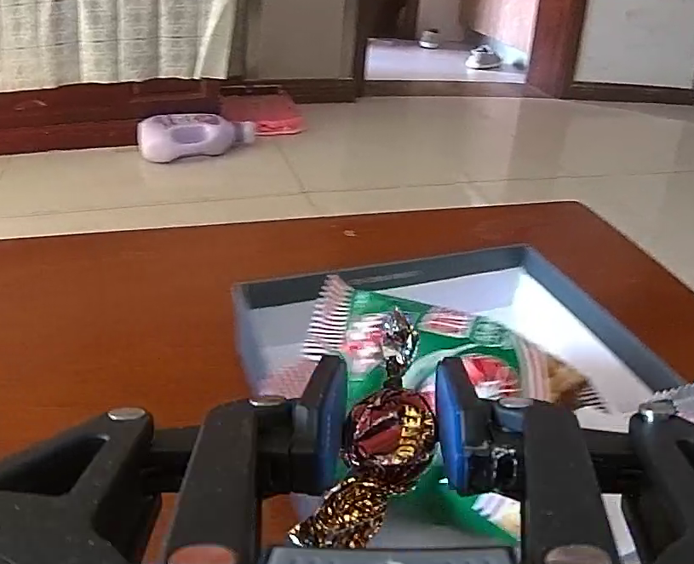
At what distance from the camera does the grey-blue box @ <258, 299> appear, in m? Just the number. 0.33
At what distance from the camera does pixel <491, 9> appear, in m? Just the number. 3.36
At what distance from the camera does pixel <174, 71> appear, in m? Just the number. 1.74
